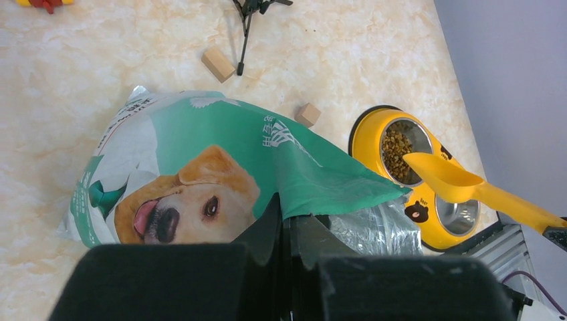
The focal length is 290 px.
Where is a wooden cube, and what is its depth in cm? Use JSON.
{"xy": [213, 59], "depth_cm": 45.9}
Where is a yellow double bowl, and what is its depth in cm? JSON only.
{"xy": [428, 214], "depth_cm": 57.5}
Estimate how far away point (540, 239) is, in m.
0.725
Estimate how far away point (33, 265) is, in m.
0.359
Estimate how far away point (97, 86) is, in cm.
41.1
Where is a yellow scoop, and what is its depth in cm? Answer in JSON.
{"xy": [457, 185], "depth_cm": 39.5}
